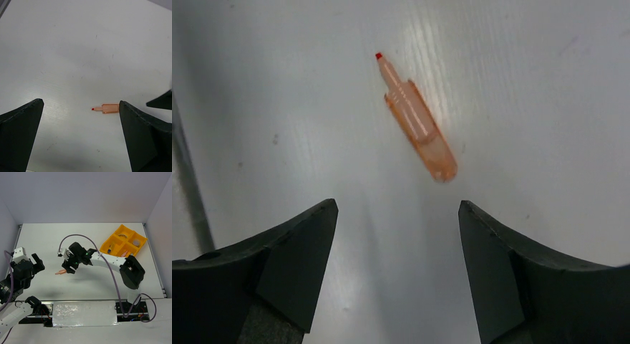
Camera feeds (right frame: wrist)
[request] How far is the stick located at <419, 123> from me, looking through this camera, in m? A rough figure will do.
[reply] ~0.22 meters
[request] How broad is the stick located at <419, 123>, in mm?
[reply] ~27 millimeters
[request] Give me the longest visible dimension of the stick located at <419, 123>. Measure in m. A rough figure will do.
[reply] ~0.12 meters
